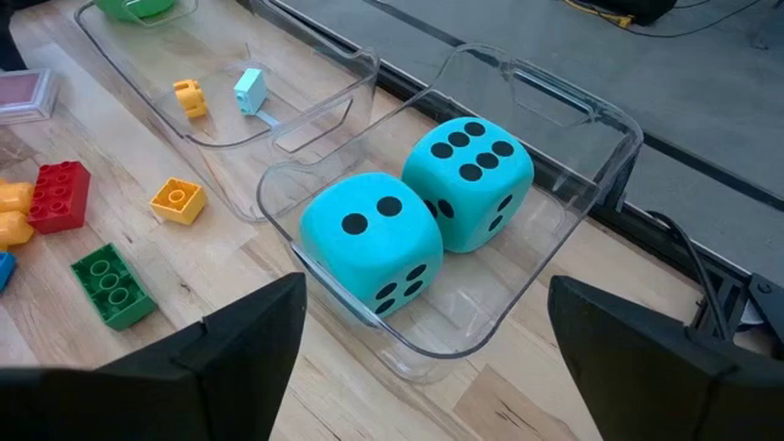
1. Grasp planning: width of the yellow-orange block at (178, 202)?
roughly 3.8 centimeters
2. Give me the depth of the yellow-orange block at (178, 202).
roughly 34.7 centimeters
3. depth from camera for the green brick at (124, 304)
roughly 29.1 centimeters
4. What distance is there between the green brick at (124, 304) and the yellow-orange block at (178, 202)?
roughly 9.6 centimeters
